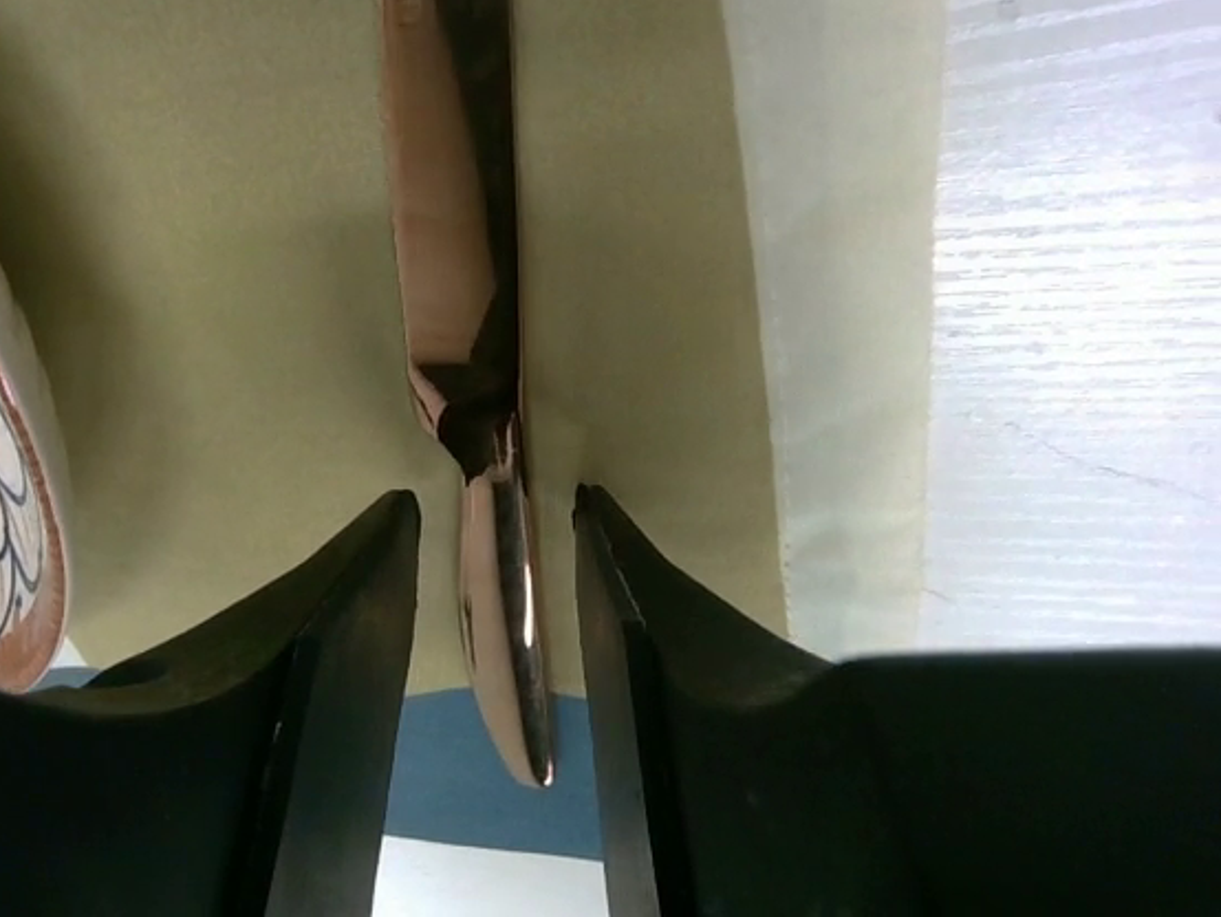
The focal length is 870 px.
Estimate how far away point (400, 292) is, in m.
0.135
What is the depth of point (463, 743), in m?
0.204
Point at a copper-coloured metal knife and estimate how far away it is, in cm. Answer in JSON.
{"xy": [446, 12], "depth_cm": 10.9}
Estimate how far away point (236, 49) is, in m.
0.119
